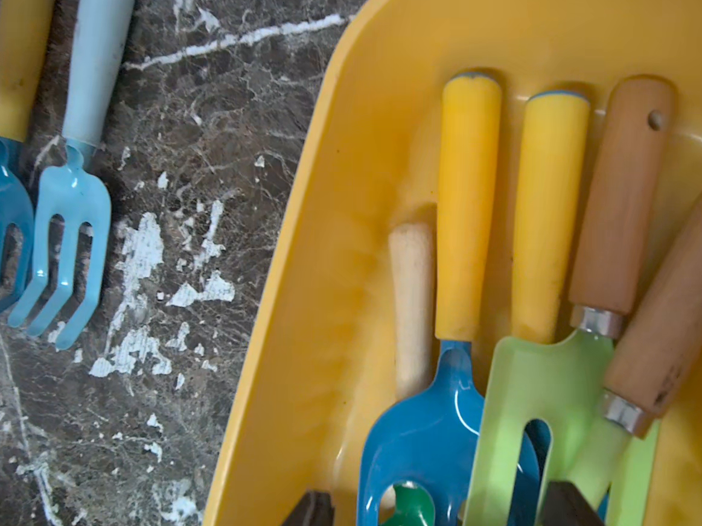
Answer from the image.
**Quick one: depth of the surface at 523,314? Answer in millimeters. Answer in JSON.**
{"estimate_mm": 149}

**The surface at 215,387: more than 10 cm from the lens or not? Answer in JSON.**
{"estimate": true}

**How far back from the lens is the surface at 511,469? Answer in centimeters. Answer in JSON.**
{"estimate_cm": 14}

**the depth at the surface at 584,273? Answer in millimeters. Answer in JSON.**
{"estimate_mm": 137}

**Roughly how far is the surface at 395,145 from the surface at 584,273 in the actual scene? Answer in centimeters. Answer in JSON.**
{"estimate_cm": 9}

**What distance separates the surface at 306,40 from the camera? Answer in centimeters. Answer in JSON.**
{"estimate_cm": 24}

